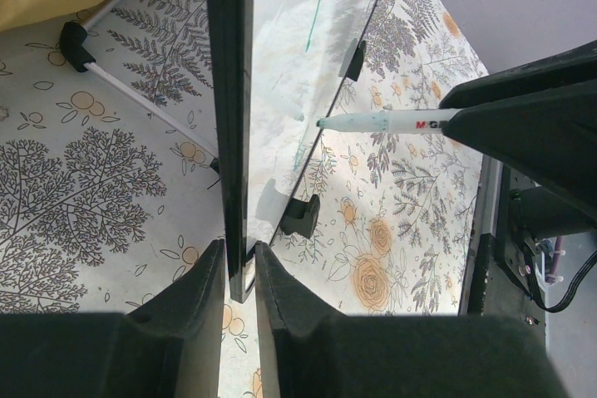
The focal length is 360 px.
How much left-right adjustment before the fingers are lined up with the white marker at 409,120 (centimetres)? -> right: 7 centimetres
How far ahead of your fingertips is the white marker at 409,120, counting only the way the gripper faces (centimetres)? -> approximately 4 centimetres
